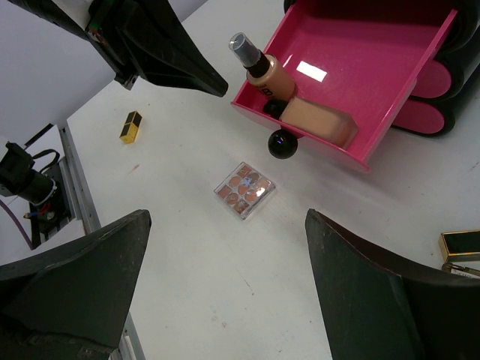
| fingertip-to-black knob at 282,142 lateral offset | 47 millimeters to the right |
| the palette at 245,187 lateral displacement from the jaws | 13 millimeters to the right |
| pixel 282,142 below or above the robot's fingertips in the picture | above |
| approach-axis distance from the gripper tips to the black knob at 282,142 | 135 millimeters |
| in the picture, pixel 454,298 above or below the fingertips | below |
